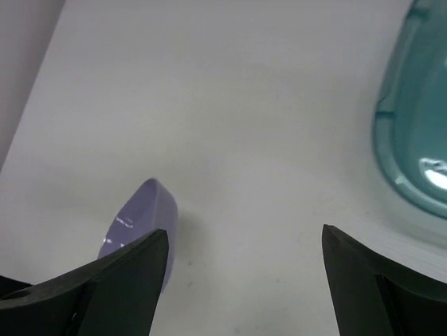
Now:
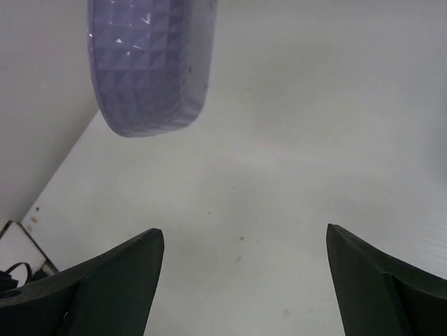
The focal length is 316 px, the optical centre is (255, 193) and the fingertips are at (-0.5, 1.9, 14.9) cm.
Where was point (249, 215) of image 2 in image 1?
[196, 238]
